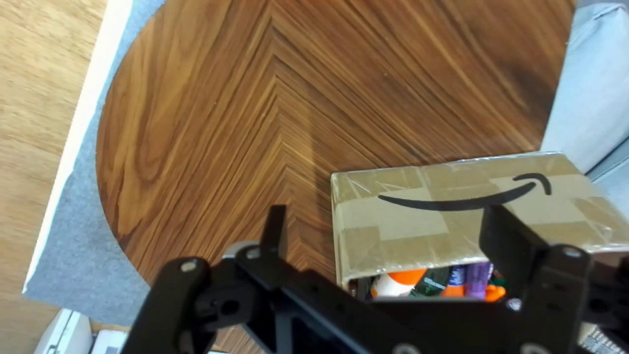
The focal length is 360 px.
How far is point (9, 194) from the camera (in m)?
1.341
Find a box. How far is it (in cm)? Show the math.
Location: (407, 216)
Edge pixels: (333, 230), (604, 197)
Size in the image = sqrt((604 - 333)^2 + (230 - 197)^2) = 273 px
Physical size: about 19.5 cm
Distance from the camera = focal length * physical size / size in the image = 360 * 19.5 / 273 = 25.7 cm
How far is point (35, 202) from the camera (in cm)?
137.5
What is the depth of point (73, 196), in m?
0.880
